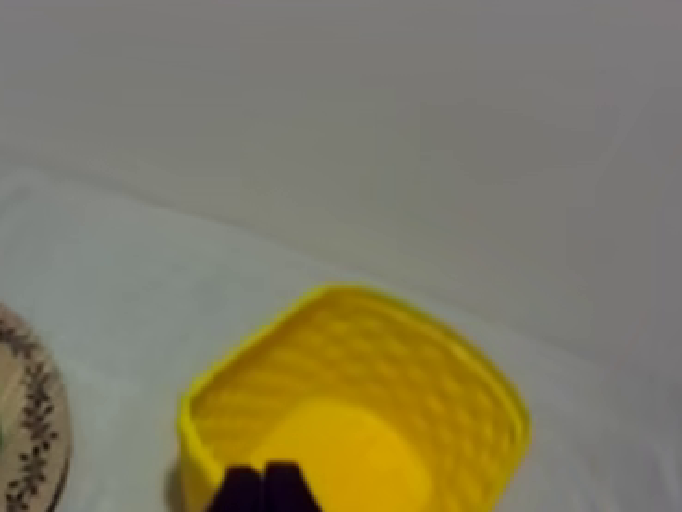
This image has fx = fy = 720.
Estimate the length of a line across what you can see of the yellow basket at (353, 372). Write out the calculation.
Actual span ≈ 19.3 cm
Opposite edges: (201, 376), (505, 486)
Span in pixels = √((505 − 201)² + (486 − 376)²) = 323 px
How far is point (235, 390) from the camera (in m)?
0.459
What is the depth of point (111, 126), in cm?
64.1
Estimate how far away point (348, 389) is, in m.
0.544
